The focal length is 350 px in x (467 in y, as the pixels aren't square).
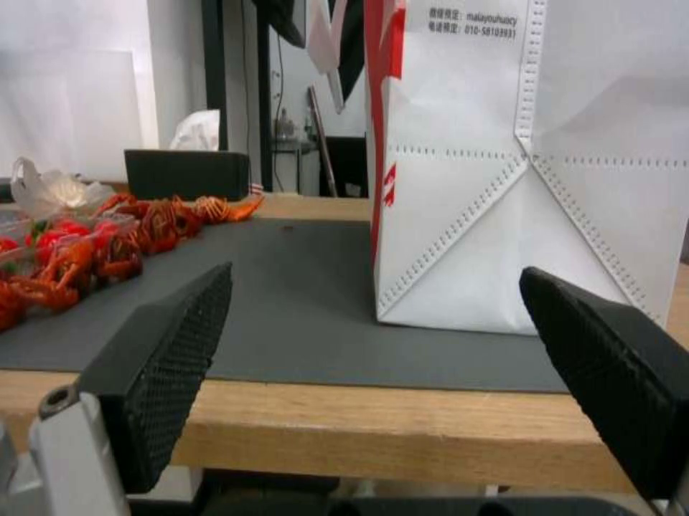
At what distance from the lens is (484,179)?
0.230 m

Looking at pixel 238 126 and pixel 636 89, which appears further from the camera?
pixel 238 126

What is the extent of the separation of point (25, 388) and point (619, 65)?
0.373 m

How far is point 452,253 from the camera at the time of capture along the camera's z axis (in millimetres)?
240

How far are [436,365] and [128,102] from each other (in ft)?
2.709

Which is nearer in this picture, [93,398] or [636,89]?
[93,398]

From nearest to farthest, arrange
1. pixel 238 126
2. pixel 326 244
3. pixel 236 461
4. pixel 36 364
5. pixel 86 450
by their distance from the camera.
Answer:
pixel 86 450, pixel 236 461, pixel 36 364, pixel 326 244, pixel 238 126

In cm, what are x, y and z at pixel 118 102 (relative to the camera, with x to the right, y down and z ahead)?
(-49.7, -25.8, 76.0)

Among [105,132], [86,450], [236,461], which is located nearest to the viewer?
[86,450]

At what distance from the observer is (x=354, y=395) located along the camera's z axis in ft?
0.608

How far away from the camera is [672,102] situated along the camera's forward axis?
20.5 cm

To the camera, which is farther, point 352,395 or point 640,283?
point 640,283

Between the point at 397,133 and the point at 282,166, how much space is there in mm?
1710

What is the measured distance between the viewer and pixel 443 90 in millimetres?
220

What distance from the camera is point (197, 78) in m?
0.949

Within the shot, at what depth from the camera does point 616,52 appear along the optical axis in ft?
0.675

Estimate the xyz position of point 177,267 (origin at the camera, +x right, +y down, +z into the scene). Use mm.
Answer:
(-171, 9, 356)

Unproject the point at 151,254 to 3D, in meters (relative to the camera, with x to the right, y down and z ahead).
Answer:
(-0.216, -0.001, 0.387)

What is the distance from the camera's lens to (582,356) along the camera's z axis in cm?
8.9

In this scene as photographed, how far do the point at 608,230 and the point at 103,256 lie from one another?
0.397m

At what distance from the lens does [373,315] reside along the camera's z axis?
0.269 metres

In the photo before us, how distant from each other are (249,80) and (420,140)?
102.5cm

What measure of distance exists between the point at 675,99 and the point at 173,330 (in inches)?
11.21
